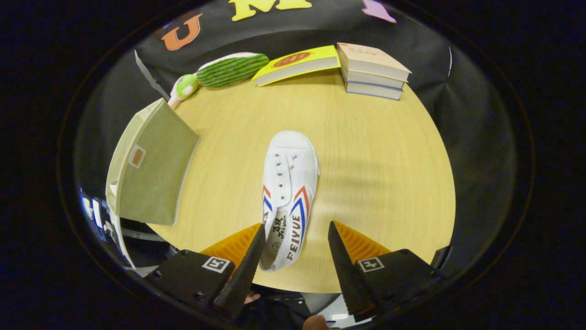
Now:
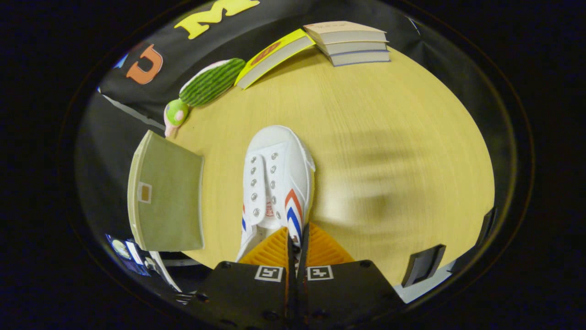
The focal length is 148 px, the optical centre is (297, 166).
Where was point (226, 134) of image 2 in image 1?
[229, 124]
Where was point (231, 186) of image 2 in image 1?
[220, 174]
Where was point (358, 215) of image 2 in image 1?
[324, 223]
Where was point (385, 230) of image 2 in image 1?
hidden
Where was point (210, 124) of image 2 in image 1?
[215, 110]
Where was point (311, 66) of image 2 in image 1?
[326, 85]
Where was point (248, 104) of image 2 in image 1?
[258, 102]
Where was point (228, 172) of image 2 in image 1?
[220, 159]
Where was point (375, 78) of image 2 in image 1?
[378, 113]
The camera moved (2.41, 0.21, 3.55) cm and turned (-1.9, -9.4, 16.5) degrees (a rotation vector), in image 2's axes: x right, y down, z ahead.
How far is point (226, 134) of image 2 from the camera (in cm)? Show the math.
Same point in image 1: (229, 124)
Lens distortion: too large to triangulate
Estimated depth ≈ 32.7 cm
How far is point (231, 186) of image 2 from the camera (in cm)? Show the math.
Same point in image 1: (220, 174)
Lens distortion: too large to triangulate
Estimated depth ≈ 26.7 cm
